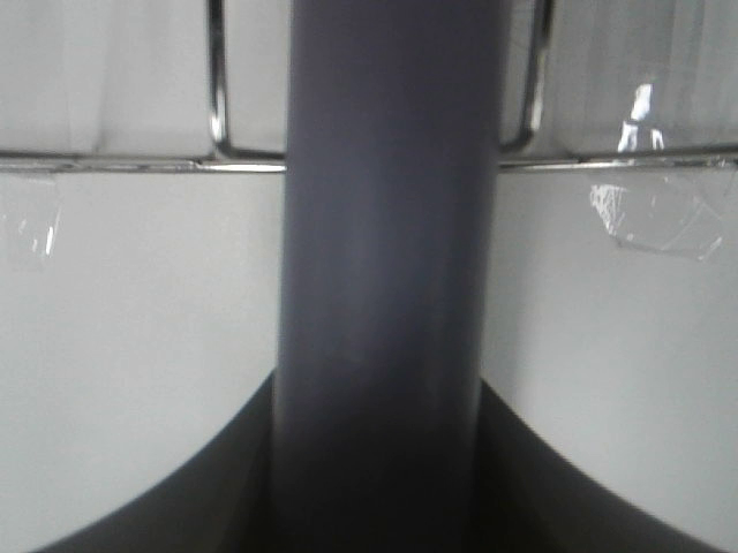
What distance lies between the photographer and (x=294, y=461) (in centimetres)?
8.7

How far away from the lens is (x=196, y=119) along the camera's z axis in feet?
0.586

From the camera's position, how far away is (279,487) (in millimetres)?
87

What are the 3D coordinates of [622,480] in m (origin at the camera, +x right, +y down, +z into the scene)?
(0.086, 0.076, 0.198)

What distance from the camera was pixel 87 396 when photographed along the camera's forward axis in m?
0.203

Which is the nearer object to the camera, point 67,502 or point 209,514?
point 209,514

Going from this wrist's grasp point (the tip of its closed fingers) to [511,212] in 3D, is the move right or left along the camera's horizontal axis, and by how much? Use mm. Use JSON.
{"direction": "right", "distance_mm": 44}

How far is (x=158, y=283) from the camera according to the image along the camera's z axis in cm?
19.2

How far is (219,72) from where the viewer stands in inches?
6.89

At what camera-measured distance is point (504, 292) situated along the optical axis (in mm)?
185

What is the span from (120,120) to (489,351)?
0.452ft

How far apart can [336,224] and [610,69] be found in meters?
0.122

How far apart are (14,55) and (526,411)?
197 mm

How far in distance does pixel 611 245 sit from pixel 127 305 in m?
0.158

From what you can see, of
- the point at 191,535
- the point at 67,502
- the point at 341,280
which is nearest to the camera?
the point at 191,535

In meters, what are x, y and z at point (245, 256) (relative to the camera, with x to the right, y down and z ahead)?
(-0.041, 0.000, 0.188)

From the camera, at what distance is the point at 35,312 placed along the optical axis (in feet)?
0.645

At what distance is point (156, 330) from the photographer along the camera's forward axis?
19.6cm

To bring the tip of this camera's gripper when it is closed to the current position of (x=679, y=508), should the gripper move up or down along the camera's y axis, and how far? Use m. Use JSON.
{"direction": "down", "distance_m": 0.055}

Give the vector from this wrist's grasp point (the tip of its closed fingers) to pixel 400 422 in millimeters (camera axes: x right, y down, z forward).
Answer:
(4, -7, -35)

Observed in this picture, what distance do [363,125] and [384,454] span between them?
0.158 ft

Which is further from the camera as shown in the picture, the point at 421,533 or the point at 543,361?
the point at 543,361

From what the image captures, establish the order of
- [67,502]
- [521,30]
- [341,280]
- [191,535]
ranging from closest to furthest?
[191,535], [341,280], [521,30], [67,502]

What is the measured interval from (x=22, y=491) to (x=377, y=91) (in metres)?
0.216

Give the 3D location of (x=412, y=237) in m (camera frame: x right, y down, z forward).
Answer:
(0.006, -0.003, 0.083)

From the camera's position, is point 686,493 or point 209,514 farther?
point 686,493

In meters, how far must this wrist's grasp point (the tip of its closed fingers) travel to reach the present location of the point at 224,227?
0.091
